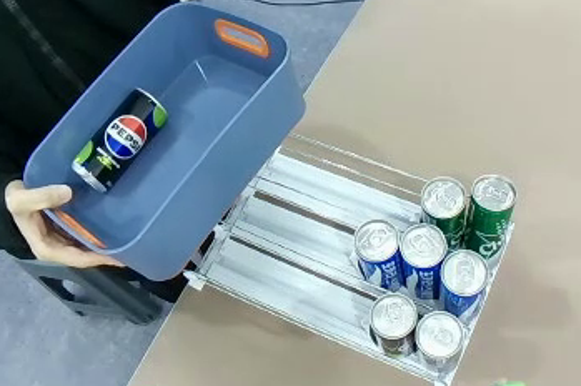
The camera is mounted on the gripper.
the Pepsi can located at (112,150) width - 5.0cm.
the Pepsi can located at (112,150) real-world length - 12.0cm.
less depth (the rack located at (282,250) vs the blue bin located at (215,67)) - The blue bin.
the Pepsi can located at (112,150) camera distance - 61.4cm.
